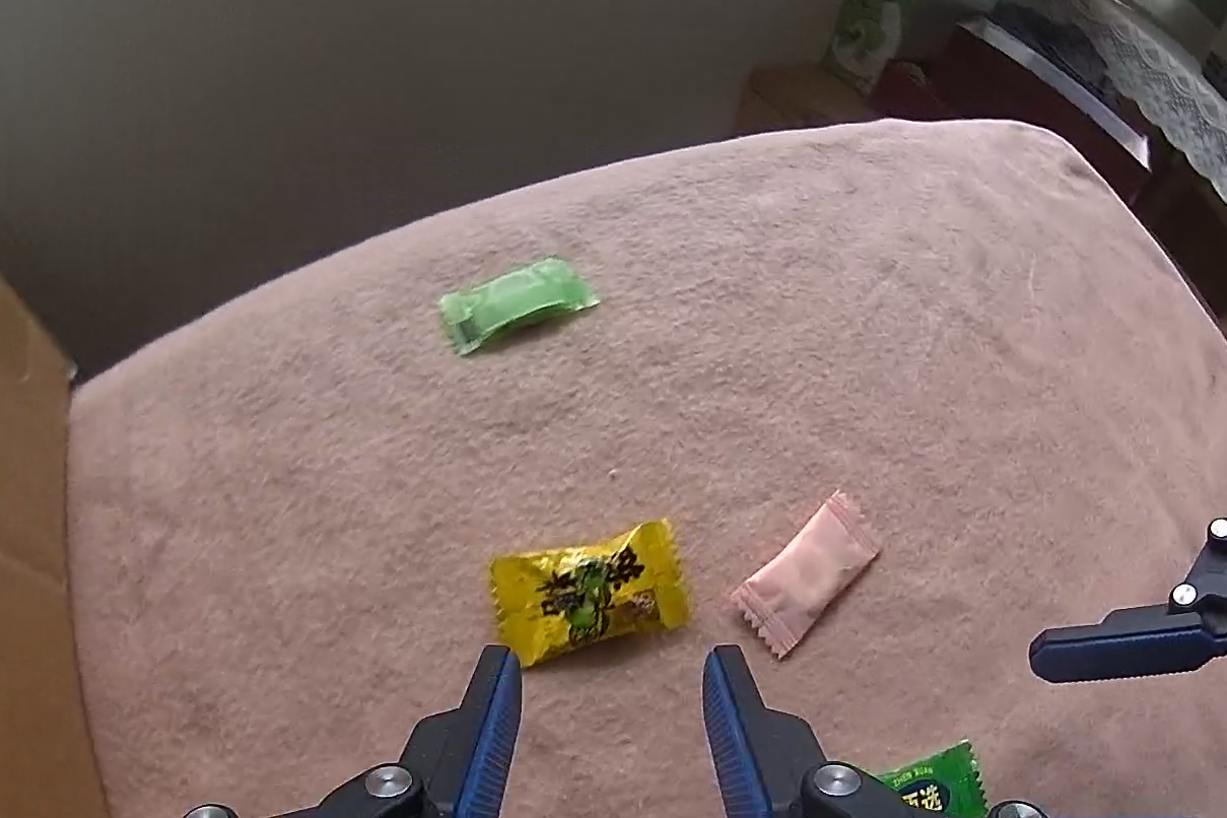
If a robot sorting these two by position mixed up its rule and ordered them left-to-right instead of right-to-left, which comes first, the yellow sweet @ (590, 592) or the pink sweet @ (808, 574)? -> The yellow sweet
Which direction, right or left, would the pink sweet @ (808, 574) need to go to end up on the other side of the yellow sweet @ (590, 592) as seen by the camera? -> Left
